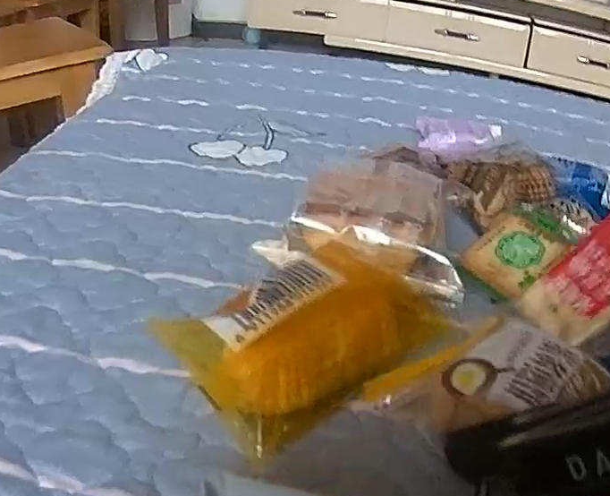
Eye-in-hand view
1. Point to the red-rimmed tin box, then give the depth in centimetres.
no red-rimmed tin box in view
2. How far does the camera sit from the purple packet in centimetres? Just the number.
43.7
